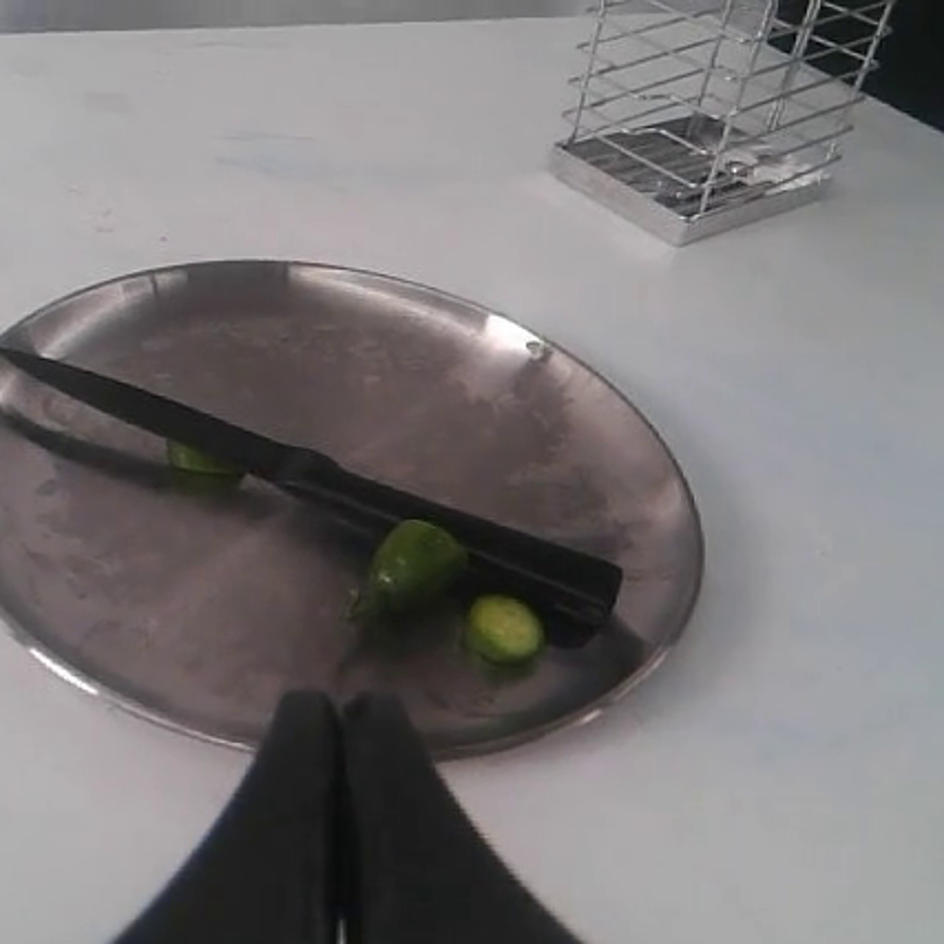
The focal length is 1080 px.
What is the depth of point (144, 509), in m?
0.355
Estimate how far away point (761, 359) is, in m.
0.509
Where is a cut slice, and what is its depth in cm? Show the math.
Location: (505, 631)
Edge pixels: (467, 630), (542, 630)
Span in pixels = 542 - 467 = 75 px
True span ≈ 2.3 cm
Depth = focal length · true span / span in pixels = 1080 · 2.3 / 75 = 33.1 cm
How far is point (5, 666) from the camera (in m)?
0.297
